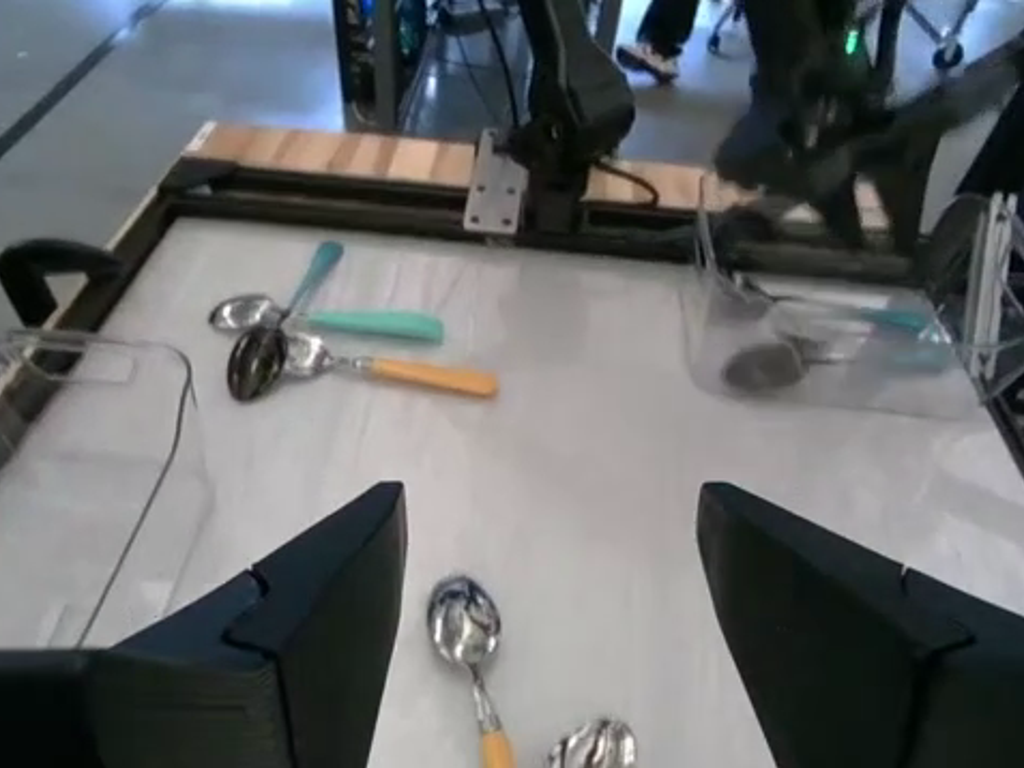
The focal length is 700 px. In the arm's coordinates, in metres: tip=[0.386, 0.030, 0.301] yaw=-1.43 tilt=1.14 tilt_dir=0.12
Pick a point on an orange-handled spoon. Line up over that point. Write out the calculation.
Orange-handled spoon: pixel (473, 659)
Spot straight below the gripper: below the image
Error right in the image: about -0.005 m
Error up in the image: about 0.112 m
Image right, in the arm's axes = (cos(yaw), sin(yaw)) = (cos(-1.43), sin(-1.43)) = (0.140, -0.990)
Image up, in the arm's axes = (-sin(yaw), cos(yaw)) = (0.990, 0.140)
Move = error right * image right + error up * image up = -0.005 * (0.140, -0.990) + 0.112 * (0.990, 0.140) = (0.110, 0.021) m
Target = tip + move = (0.386, 0.030) + (0.110, 0.021) = (0.496, 0.051) m
Distance to move = sqrt(0.110^2 + 0.021^2) = 0.112 m
Lined up to begin with (within 0.02 m)? 0.112 >= 0.02, so no
